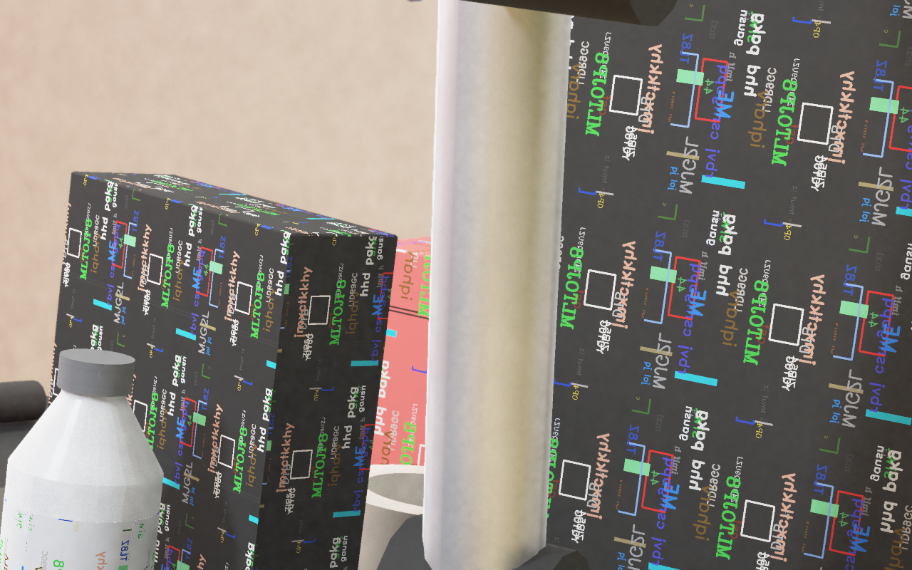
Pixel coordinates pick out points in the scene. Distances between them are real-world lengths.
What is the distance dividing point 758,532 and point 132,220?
300 mm

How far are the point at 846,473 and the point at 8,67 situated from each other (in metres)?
3.511

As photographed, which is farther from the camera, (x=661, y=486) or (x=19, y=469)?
(x=661, y=486)

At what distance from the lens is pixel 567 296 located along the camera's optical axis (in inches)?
40.50

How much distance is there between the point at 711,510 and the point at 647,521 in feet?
0.096

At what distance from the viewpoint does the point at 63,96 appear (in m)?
4.261

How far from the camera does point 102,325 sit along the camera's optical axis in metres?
1.069

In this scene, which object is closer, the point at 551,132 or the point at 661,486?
the point at 551,132

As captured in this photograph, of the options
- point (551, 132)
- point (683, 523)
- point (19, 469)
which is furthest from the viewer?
point (683, 523)

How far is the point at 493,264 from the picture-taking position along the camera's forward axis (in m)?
0.811

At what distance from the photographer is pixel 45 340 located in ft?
14.162

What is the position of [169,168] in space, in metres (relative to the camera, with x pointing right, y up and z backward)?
(-0.490, 0.199, -4.142)

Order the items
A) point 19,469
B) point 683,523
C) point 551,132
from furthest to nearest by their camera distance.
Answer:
point 683,523 → point 19,469 → point 551,132

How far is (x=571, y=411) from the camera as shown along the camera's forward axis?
1032mm

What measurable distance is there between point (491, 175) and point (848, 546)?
275 millimetres

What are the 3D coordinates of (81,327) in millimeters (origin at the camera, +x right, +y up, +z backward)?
(-167, -19, -1082)

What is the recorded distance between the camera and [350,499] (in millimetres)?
1015

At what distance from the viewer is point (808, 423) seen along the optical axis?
0.987m

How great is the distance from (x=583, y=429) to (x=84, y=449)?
8.51 inches

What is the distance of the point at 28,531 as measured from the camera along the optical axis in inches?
37.41

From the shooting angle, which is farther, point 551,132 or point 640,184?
point 640,184

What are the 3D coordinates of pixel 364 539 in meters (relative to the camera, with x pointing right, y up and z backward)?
(-0.046, -0.127, -1.206)

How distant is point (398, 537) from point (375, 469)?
412 mm
